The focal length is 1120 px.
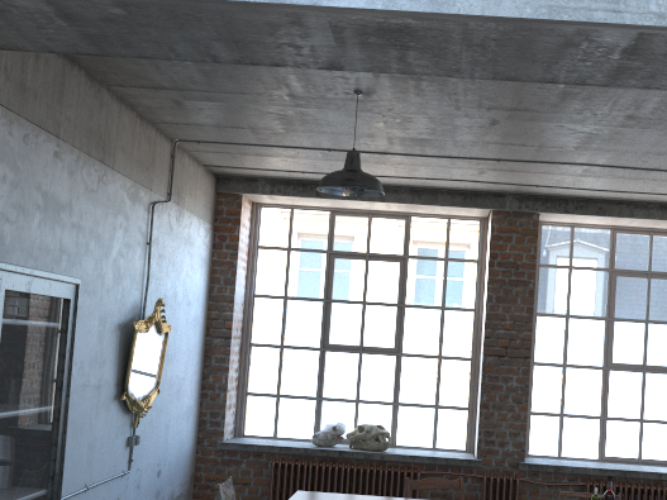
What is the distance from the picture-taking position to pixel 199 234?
12468 millimetres

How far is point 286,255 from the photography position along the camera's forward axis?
13918mm

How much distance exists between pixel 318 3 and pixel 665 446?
32.9ft

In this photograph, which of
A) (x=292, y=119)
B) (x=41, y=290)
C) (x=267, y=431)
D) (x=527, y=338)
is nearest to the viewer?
(x=41, y=290)

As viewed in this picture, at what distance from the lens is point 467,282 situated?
13.7m

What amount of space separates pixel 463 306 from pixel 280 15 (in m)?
9.05

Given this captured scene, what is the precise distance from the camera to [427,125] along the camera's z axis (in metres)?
9.40

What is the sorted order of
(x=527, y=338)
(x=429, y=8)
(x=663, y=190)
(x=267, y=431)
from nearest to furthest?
1. (x=429, y=8)
2. (x=663, y=190)
3. (x=527, y=338)
4. (x=267, y=431)

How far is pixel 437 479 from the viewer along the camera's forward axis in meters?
9.14

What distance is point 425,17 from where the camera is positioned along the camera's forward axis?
15.7ft

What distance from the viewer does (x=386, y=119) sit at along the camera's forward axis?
928 centimetres

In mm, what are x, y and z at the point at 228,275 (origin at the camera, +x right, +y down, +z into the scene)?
(-1213, 296, 13168)

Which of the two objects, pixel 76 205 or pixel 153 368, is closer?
pixel 76 205

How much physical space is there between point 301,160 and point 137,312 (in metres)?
2.55

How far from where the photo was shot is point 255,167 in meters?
12.4

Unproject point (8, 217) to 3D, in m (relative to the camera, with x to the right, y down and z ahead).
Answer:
(-1.99, -0.20, 7.08)

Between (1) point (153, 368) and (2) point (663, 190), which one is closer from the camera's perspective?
(1) point (153, 368)

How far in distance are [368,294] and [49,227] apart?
254 inches

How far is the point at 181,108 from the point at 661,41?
17.7ft

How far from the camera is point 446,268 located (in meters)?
13.7

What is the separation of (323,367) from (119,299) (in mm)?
4605

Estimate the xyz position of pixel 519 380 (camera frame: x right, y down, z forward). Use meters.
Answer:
(2.14, 1.50, 12.74)

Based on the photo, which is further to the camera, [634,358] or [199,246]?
[634,358]
